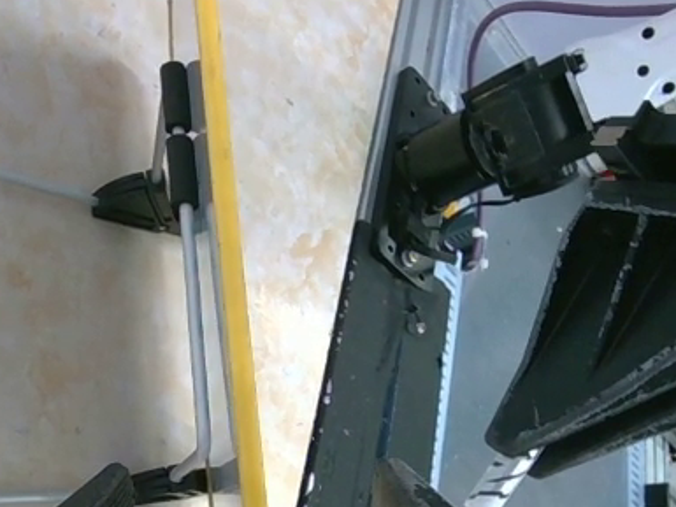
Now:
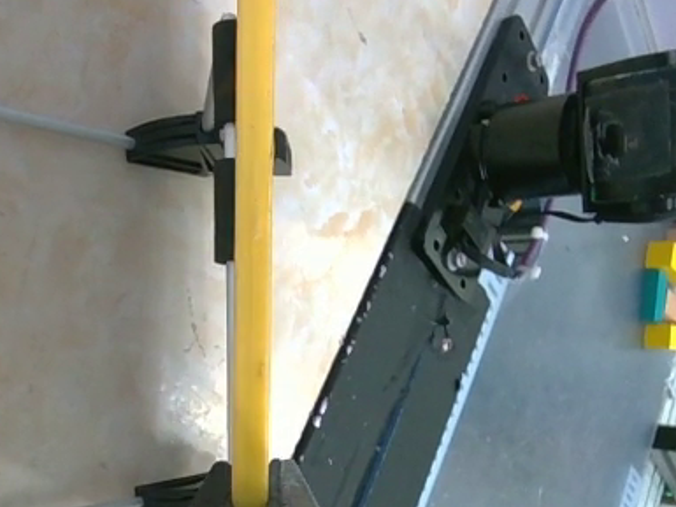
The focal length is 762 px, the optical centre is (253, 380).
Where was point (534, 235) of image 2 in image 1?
[475, 235]
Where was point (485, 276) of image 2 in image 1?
[439, 269]
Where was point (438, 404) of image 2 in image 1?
[427, 379]
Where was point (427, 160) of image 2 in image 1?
[366, 186]
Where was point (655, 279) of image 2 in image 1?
hidden
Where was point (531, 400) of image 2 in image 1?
[512, 373]
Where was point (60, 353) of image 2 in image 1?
[113, 356]
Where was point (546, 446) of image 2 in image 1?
hidden
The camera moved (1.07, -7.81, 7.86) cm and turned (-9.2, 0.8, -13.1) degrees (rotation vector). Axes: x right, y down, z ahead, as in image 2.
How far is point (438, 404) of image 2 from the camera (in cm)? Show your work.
Match in image 1: (427, 379)
Lens distortion: small
Corrected for the turn = (427, 379) rotated by (9.2, -0.8, 13.1) degrees = (427, 296)
Parallax in y = 296 - 404 = -108 px
Pixels from centre = 296 - 380 = -84 px
Depth = (focal length * move down - pixels from centre * move ahead) / parallax = (762 * (-7.81) - (-84) * 7.86) / (-108) = (-5951.22 - (-660.24)) / (-108) = -5290.98 / (-108) = 49.0 cm
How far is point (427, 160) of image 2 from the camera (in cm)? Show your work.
Match in image 1: (366, 186)
Lens distortion: small
Corrected for the turn = (366, 186) rotated by (9.2, -0.8, 13.1) degrees = (418, 83)
Parallax in y = 83 - 160 = -77 px
Pixels from centre = 83 - 380 = -297 px
Depth = (focal length * move down - pixels from centre * move ahead) / parallax = (762 * (-7.81) - (-297) * 7.86) / (-77) = (-5951.22 - (-2334.42)) / (-77) = -3616.8 / (-77) = 47.0 cm
